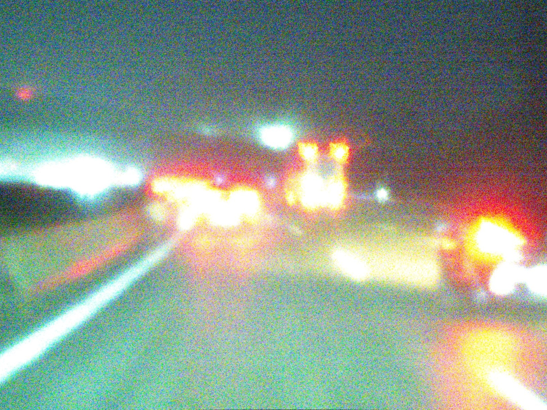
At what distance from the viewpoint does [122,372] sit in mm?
9468

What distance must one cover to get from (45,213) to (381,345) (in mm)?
10061

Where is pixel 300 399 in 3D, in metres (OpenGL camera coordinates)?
(0.19, -1.37, -8.27)

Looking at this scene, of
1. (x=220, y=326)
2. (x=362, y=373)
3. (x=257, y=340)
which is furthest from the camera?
(x=220, y=326)

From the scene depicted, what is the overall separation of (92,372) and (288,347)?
2222 mm

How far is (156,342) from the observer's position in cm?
1125

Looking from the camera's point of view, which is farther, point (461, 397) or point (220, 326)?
point (220, 326)

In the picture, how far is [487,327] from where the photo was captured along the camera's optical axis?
12.4m

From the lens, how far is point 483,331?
12171 millimetres

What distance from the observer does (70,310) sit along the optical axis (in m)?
13.7

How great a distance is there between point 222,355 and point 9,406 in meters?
2.75

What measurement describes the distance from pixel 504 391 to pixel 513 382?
142 mm

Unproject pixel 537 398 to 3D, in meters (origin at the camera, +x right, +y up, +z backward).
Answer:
(1.87, -1.36, -8.26)

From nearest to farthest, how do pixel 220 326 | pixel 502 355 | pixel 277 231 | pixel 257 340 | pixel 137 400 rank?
pixel 137 400
pixel 502 355
pixel 257 340
pixel 220 326
pixel 277 231

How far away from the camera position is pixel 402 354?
10.6 metres

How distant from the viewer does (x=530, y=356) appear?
10.3m

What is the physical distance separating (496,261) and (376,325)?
1.46 meters

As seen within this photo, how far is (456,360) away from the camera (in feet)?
33.2

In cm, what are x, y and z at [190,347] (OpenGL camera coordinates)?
(-77, -131, -1088)

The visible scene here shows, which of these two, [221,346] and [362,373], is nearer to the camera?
[362,373]

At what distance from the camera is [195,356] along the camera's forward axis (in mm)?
10016

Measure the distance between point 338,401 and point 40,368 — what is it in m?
2.68

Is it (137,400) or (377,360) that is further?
(377,360)
